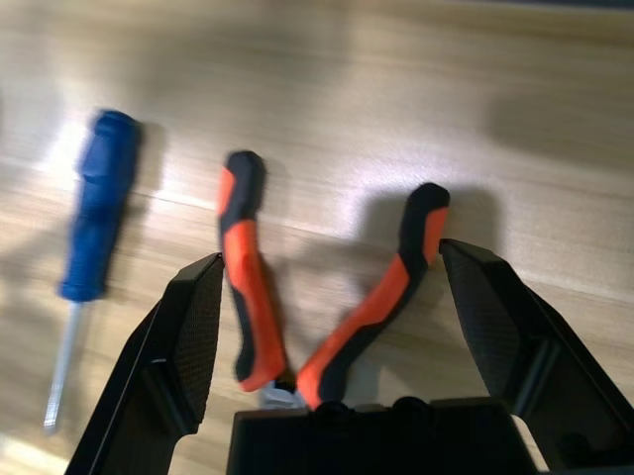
**What's farther from the viewpoint: the spot at pixel (x=209, y=159) or the orange-and-black-handled pliers at (x=343, y=342)? Answer in JSON.**
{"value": "spot at pixel (x=209, y=159)"}

**What's the distance from my viewpoint to the small blue-handled screwdriver at (x=89, y=247)? I need it in cm. Answer in JSON.**
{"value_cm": 18.2}

**Say how far the wooden tabletop at (x=416, y=89) is from the orange-and-black-handled pliers at (x=343, y=342). I need it in cm. Answer in JSON.**
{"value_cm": 11.5}

**What is the depth value of the spot at pixel (x=465, y=128)? I need it in cm. Answer in JSON.**
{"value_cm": 16.9}

**Let me know whether the wooden tabletop at (x=416, y=89) is farther from the camera than 40 cm. Answer in JSON.**
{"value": false}

